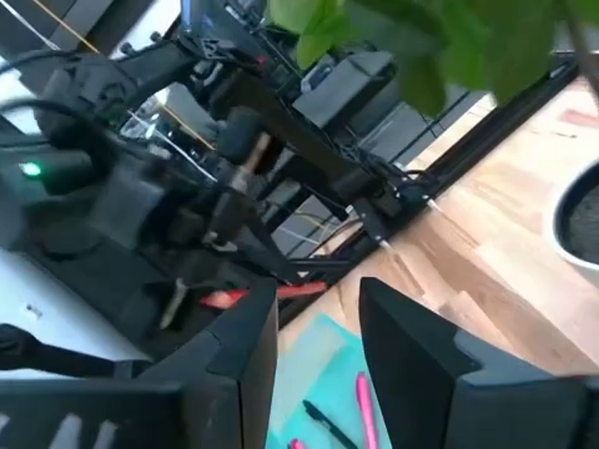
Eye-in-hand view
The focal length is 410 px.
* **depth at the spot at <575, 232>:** 32.3 cm
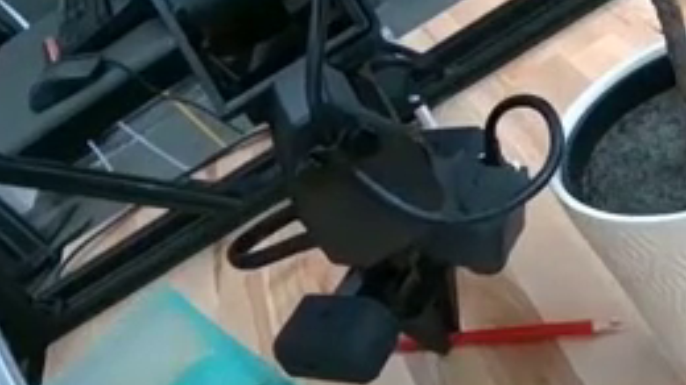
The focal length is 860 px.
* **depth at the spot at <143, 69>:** 120.1 cm
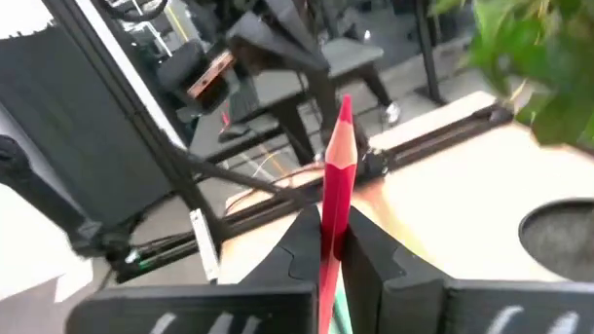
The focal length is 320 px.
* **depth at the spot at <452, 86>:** 293.2 cm
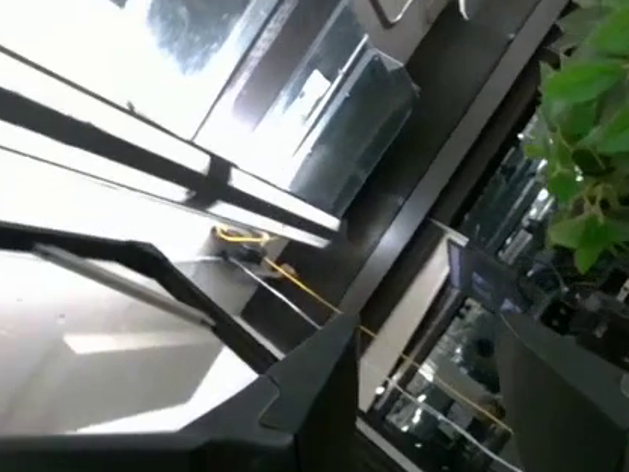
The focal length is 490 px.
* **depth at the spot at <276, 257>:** 382.4 cm
